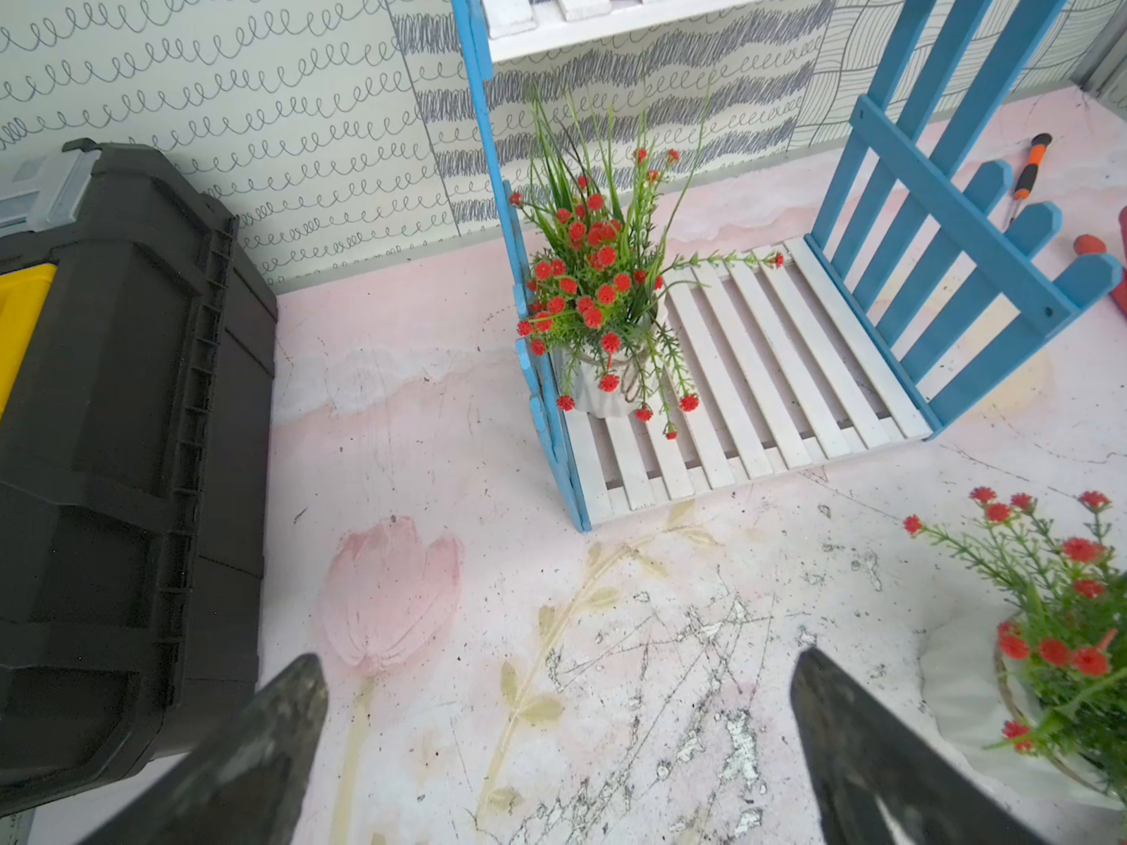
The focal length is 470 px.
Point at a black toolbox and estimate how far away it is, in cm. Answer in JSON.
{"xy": [77, 532], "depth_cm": 23.5}
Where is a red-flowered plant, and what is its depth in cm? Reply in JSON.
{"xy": [1111, 638], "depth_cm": 17.7}
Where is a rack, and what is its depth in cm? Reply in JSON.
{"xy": [796, 365], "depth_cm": 39.4}
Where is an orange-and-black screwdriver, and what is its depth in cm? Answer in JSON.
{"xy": [1040, 142], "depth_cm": 50.5}
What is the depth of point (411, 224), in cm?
53.4
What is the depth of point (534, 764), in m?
0.299
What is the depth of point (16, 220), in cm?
31.4
